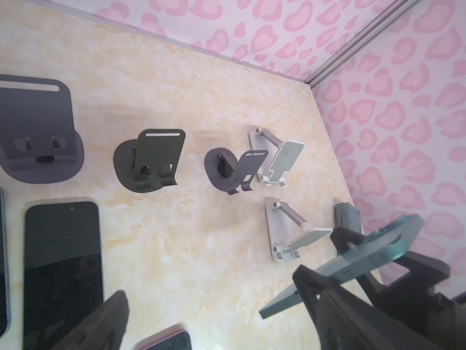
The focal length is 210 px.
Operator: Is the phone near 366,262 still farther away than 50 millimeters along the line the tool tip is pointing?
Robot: Nope
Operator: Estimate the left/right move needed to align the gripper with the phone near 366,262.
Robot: For the phone near 366,262: 8.5 centimeters right.
